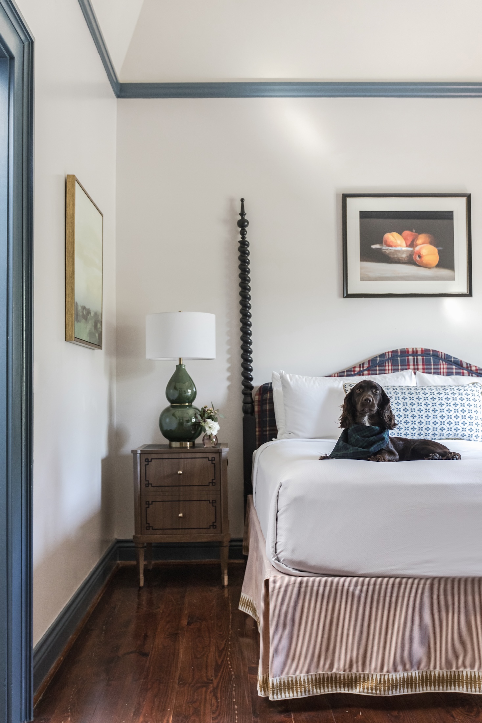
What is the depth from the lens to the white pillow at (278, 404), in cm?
298.0
